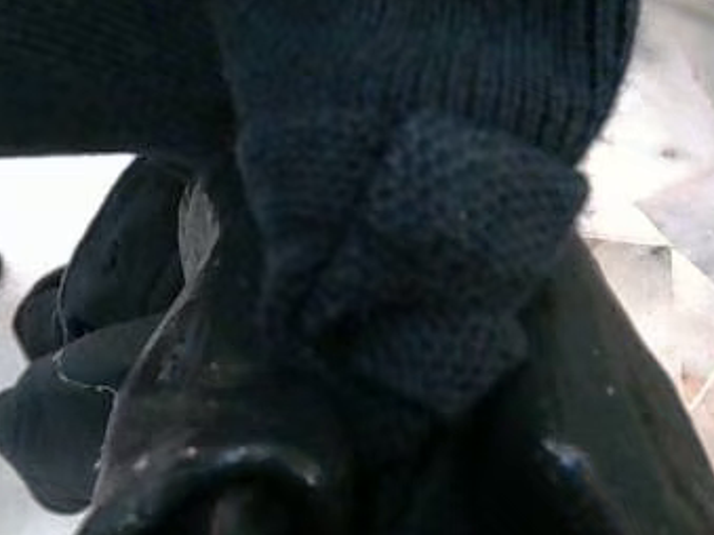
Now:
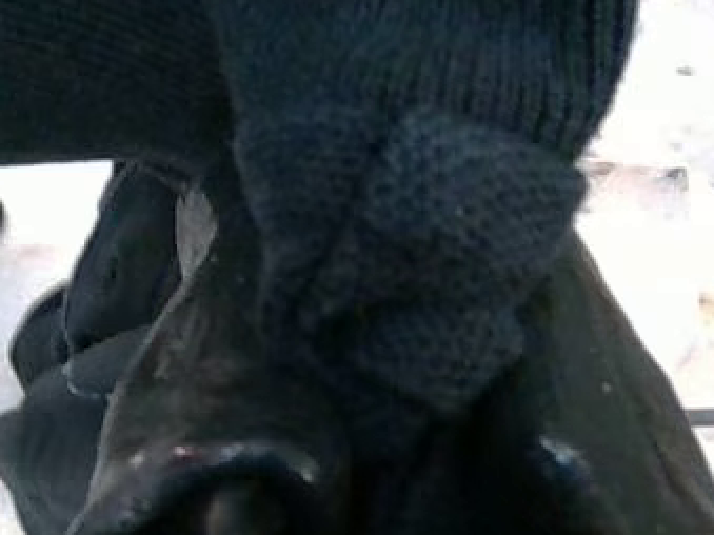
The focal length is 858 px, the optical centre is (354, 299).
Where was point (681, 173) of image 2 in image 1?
[665, 251]
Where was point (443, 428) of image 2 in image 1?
on the gripper
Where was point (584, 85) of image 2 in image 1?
on the gripper
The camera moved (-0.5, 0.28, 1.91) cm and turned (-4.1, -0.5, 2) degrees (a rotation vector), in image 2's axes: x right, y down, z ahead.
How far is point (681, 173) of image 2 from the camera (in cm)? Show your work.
In image 1: (665, 251)
Lens distortion: small
Corrected for the turn = (665, 251) rotated by (4.1, 0.5, -2) degrees = (673, 178)
Parallax in x = 673 - 681 = -8 px, too small to triangulate
Depth ≈ 108.2 cm
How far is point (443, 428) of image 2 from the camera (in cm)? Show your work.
In image 1: it moves with the camera, so can't triangulate
Depth ≈ 6.0 cm
